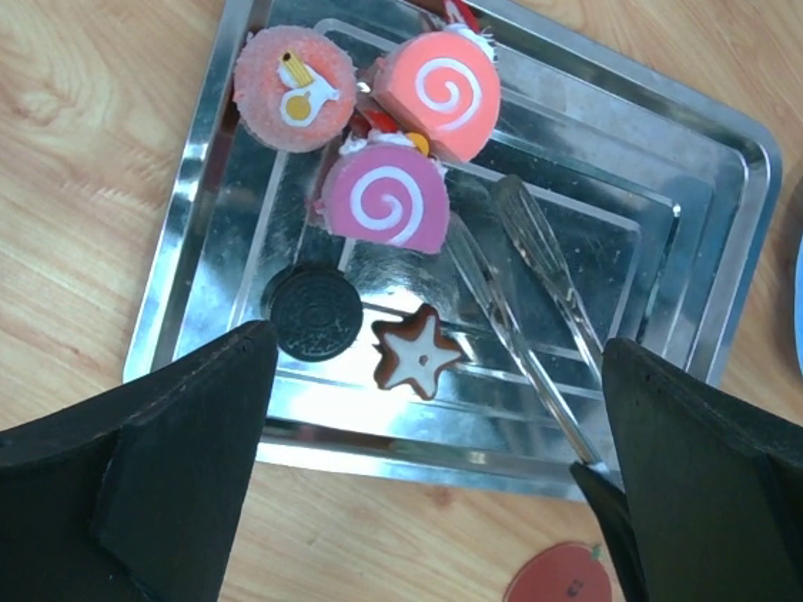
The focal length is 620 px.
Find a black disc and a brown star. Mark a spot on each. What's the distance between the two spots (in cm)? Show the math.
Black disc: at (315, 313), depth ≈ 30.2 cm
Brown star: at (417, 354), depth ≈ 32.5 cm
Difference in the image plane ≈ 5.4 cm
Depth difference = 32.5 - 30.2 = 2.3 cm
Distance = √(difference in the image plane² + depth difference²) = √(5.4² + 2.3²) = 5.9 cm
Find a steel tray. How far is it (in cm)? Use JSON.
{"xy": [679, 224], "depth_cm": 38.8}
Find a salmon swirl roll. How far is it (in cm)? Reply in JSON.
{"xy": [441, 90], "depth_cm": 28.2}
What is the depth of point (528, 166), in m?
0.345
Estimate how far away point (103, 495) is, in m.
0.076
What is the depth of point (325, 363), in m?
0.320
